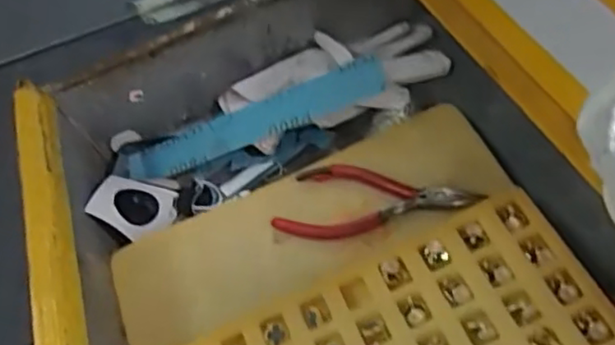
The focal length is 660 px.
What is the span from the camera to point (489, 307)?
353 millimetres

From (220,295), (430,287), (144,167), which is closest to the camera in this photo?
(430,287)

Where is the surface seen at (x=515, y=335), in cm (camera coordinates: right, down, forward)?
(10.8, 8.4, 33.9)

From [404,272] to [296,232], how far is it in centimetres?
8.3

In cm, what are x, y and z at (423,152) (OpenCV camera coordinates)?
(7.8, -1.4, 44.3)

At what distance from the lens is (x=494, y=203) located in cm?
39.0

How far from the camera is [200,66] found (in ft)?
1.638

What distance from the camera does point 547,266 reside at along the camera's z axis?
1.179 ft

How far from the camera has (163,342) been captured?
0.396 meters

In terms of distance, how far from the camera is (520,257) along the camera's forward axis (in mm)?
367

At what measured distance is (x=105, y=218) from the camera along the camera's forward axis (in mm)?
449

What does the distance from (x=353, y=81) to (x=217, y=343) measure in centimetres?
19.6

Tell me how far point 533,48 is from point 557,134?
0.044m

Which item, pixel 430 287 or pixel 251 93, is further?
pixel 251 93

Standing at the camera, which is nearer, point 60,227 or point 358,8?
point 60,227

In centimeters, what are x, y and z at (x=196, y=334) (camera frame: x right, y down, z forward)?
(-6.6, 9.8, 39.4)

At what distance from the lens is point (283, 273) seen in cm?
41.1

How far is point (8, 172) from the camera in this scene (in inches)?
66.33

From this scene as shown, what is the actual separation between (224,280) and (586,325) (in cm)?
21.4

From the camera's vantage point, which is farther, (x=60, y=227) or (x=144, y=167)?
(x=144, y=167)

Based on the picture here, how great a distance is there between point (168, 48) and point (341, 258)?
20.2 cm

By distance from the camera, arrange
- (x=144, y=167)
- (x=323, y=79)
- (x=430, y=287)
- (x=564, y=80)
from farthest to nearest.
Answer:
(x=144, y=167) → (x=323, y=79) → (x=430, y=287) → (x=564, y=80)

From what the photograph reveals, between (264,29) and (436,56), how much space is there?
0.437 feet
